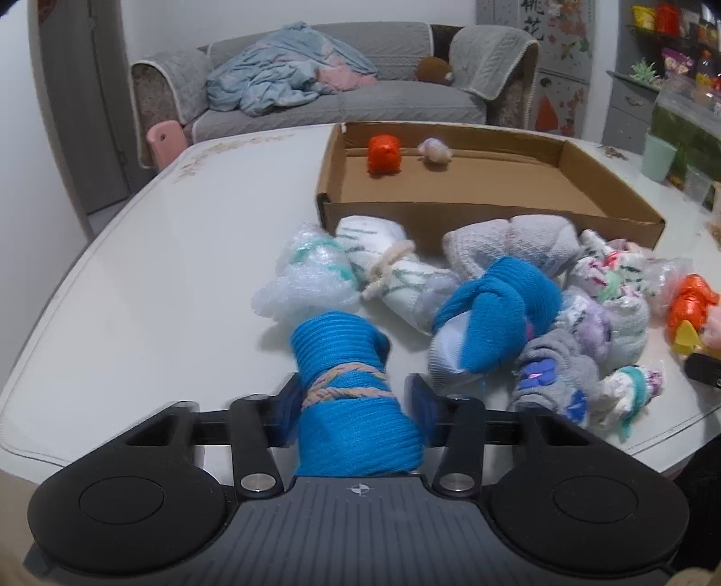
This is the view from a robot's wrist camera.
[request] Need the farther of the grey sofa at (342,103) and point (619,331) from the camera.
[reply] The grey sofa at (342,103).
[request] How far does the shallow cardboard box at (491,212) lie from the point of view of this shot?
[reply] ~20.8 centimetres.
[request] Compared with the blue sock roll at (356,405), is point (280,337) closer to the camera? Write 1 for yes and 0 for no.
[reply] 0
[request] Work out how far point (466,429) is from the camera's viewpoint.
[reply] ~8.2 centimetres.
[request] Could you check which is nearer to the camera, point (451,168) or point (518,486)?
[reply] Point (518,486).
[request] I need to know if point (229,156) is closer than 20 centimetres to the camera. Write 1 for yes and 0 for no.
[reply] 0
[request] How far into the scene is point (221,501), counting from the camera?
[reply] ~4.9 centimetres.
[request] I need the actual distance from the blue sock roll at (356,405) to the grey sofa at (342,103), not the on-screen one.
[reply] ~126.6 centimetres.
